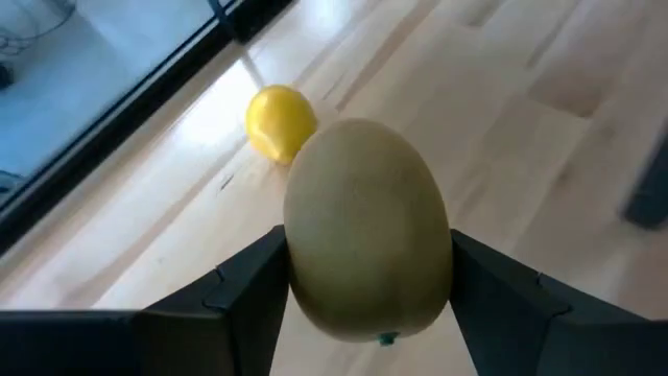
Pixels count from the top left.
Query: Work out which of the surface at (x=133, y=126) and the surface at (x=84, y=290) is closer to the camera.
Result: the surface at (x=84, y=290)
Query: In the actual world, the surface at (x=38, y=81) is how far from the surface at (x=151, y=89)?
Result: around 227.9 centimetres
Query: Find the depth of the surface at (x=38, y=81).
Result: around 188.0 centimetres
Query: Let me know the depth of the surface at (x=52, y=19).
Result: around 212.9 centimetres
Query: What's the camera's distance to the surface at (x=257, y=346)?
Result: around 7.4 centimetres
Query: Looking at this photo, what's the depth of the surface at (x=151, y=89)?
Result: around 27.3 centimetres
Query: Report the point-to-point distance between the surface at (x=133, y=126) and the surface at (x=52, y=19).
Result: around 268.5 centimetres
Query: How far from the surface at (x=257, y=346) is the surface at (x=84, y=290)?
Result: around 20.1 centimetres
